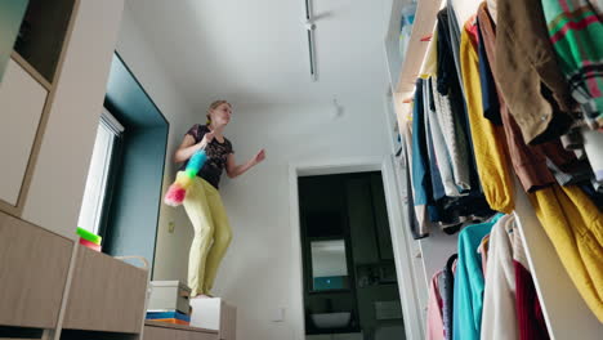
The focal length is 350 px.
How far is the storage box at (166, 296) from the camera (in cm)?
171.4
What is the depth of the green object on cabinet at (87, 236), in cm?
130.2
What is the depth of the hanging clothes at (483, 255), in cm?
113.5
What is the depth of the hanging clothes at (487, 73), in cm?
89.9
